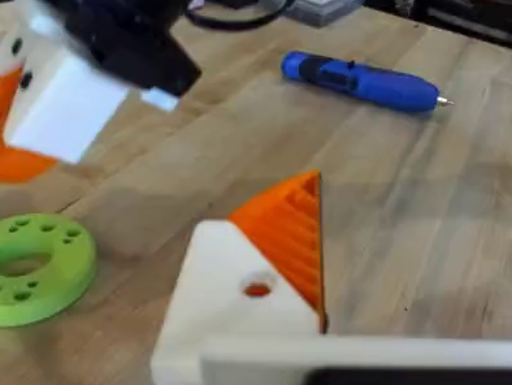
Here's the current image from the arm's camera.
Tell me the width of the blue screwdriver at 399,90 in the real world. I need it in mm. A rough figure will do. 41mm
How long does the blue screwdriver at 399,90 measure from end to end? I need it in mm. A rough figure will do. 230mm
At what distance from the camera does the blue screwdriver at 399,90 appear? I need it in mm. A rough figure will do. 589mm
